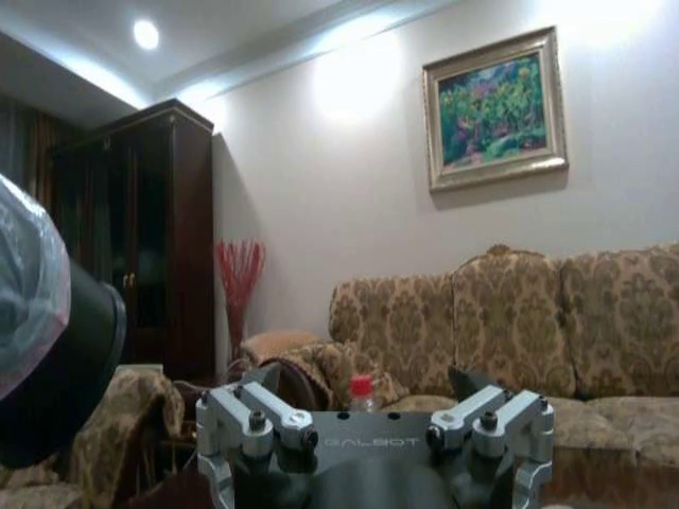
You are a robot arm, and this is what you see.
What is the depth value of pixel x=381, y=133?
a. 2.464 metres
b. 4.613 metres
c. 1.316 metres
a

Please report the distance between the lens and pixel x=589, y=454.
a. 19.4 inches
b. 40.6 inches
b

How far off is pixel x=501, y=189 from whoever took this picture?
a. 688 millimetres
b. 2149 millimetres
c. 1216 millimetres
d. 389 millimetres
b

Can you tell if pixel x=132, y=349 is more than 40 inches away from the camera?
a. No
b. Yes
b

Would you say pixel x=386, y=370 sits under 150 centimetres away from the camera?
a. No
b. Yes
a

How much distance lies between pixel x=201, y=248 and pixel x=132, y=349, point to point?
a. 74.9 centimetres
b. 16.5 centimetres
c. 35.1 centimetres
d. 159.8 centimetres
a

